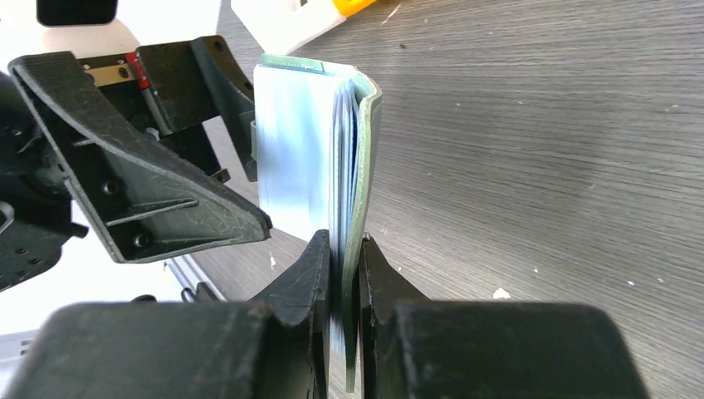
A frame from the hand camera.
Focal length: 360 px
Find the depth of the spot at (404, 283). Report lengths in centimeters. 9.2 cm
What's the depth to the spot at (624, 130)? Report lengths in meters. 0.181 m
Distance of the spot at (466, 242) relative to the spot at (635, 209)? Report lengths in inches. 3.8 in
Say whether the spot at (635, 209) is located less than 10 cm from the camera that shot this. Nope
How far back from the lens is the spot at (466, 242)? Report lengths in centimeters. 24.3 cm
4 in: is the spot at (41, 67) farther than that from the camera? Yep
